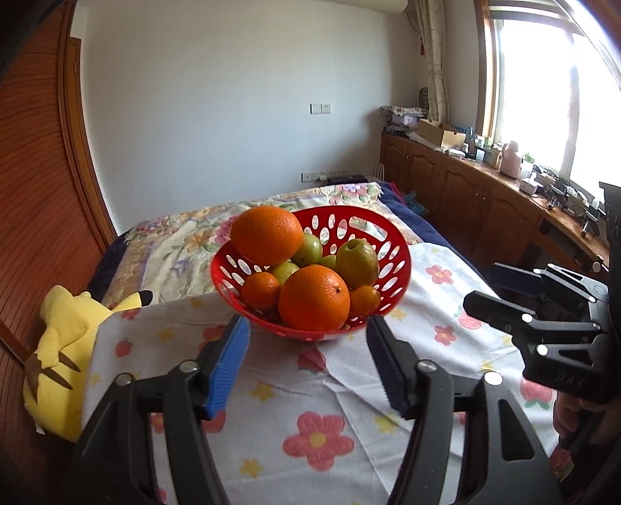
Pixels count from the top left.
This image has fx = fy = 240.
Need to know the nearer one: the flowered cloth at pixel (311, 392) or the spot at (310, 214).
The flowered cloth at pixel (311, 392)

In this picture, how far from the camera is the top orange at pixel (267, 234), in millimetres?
279 millimetres

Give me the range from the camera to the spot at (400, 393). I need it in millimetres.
70 millimetres

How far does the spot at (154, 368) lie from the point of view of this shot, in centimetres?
24.2 centimetres

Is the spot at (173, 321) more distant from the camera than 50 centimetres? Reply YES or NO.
NO

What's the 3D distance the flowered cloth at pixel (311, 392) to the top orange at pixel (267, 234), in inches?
7.5 inches

